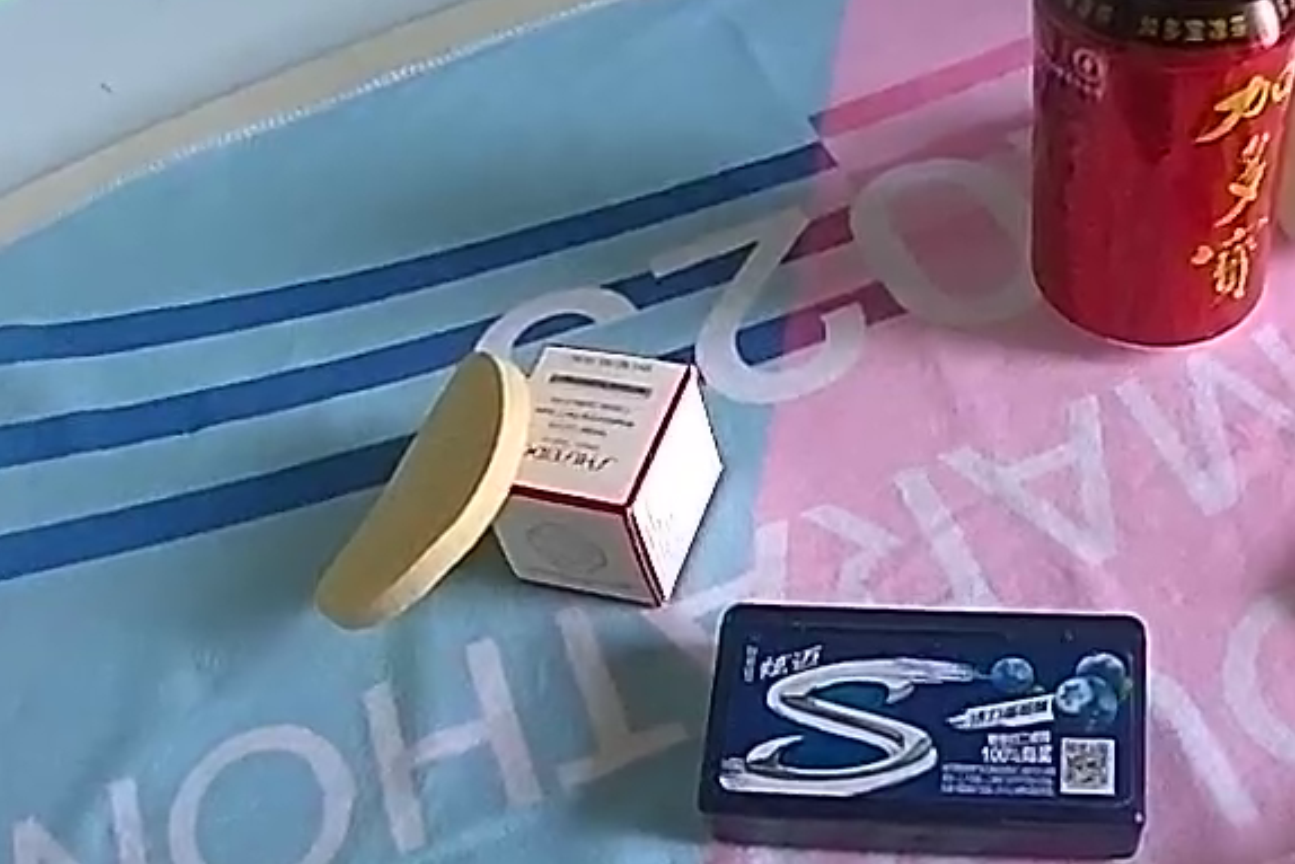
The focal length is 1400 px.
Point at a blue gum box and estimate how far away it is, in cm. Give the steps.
Location: (932, 734)
Edges: (707, 722), (1144, 739)
Span in the image = sqrt((1144 - 707)^2 + (739 - 722)^2) = 437 px
True span: about 9.1 cm
Distance = focal length * true span / span in the image = 1400 * 9.1 / 437 = 29.2 cm
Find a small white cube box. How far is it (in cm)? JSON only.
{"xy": [610, 474], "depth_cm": 30.6}
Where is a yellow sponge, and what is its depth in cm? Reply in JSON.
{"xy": [436, 492], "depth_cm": 30.7}
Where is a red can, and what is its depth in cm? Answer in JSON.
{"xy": [1169, 120], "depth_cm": 29.8}
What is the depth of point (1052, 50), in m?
0.306
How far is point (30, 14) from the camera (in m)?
0.445
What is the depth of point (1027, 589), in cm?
32.6
